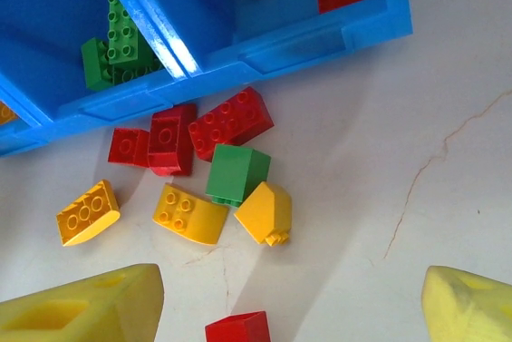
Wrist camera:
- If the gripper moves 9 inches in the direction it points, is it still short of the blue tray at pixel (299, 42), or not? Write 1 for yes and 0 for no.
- 0
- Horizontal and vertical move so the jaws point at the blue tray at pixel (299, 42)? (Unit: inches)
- right: 0.2 inches, up: 1.3 inches
